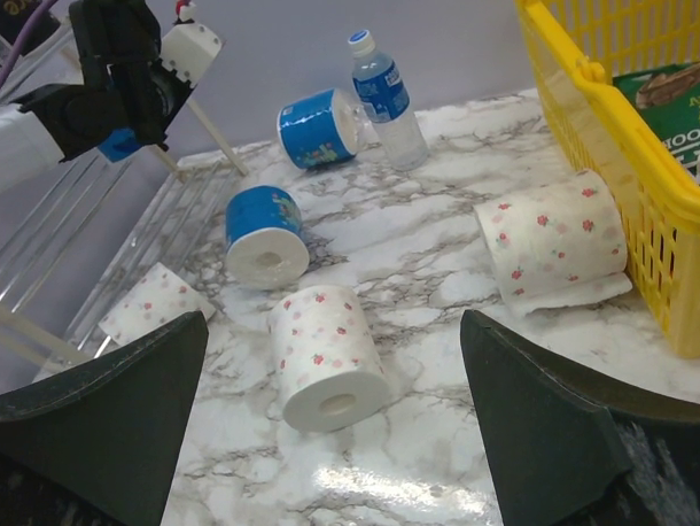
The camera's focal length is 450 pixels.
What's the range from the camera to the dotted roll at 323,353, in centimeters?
42.6
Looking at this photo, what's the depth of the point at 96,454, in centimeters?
8.6
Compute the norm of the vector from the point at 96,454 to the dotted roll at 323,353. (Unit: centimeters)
34.5
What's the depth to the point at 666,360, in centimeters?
39.8
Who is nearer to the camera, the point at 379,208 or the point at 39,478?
point at 39,478
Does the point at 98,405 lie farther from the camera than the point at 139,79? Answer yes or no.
no
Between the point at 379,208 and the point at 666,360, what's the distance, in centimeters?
40.2
